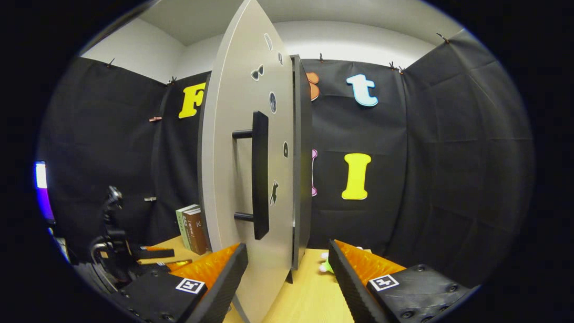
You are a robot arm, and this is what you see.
> Give the depth of the point at (400, 243) relative to the camera. Use millimeters. No need to be exact.
832 mm.
> The door at (242, 184) or the point at (390, 250): which one is nearer the camera?
The door at (242, 184).
> How far does the camera sit from the point at (366, 51), in millimeters? No need to be exact.
992 mm.
